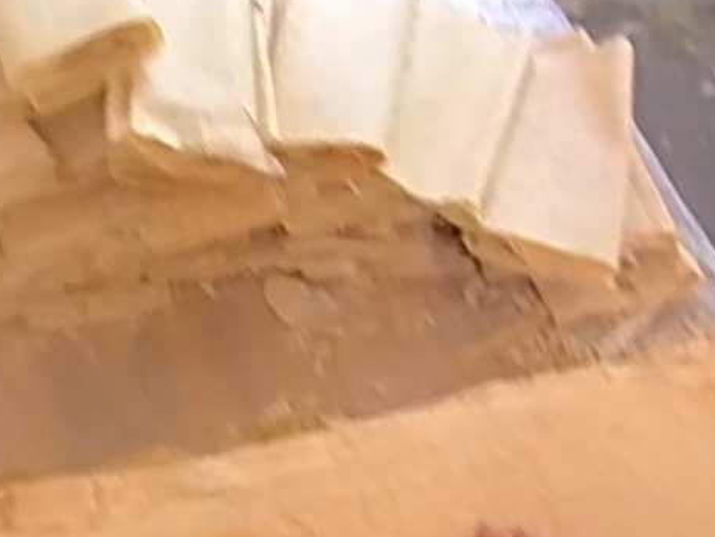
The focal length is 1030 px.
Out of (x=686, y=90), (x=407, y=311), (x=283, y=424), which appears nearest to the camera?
(x=283, y=424)

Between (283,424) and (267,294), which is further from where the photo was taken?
(267,294)

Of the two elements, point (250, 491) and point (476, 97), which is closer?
point (250, 491)

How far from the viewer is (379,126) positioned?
805 millimetres

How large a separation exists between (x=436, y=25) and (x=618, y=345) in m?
0.330

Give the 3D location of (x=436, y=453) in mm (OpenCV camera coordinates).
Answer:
(50, 120, 680)

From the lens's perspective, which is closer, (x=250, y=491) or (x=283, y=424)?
(x=250, y=491)

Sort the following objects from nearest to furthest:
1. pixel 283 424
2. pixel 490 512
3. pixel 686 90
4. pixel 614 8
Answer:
pixel 490 512, pixel 283 424, pixel 686 90, pixel 614 8

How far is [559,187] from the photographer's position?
2.754 ft

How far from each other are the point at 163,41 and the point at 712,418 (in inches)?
18.18

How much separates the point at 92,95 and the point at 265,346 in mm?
224

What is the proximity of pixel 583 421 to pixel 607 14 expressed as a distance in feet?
5.212

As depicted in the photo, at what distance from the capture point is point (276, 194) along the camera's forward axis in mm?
743

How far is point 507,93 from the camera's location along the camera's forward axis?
87.3cm

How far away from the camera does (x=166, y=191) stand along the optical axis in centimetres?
71.5

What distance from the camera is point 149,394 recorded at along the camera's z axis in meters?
0.734

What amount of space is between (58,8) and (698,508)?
559mm

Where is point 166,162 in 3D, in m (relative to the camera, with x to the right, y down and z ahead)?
(-0.131, -0.073, 0.699)

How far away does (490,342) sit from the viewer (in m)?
0.805

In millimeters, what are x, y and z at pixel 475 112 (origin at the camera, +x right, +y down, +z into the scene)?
(94, -126, 841)

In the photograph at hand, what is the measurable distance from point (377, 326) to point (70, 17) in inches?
12.86

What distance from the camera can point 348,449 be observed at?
67.8 centimetres

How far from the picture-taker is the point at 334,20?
86.1 cm
